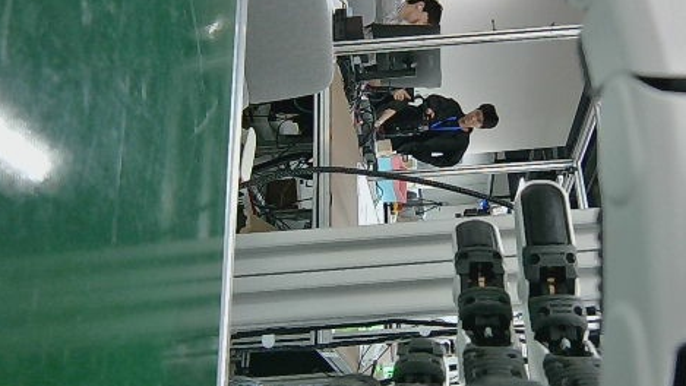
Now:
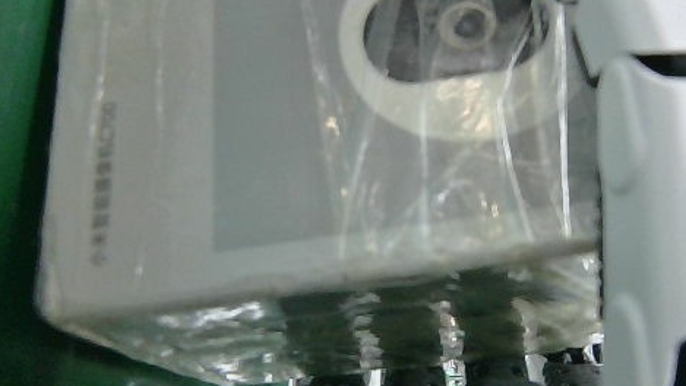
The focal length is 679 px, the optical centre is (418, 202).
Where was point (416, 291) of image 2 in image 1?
out of view
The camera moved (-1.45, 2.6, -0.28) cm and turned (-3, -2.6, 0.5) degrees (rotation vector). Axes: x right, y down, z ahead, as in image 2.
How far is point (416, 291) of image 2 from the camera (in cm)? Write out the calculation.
In image 1: out of view, so can't triangulate
Depth ≈ 11.1 cm
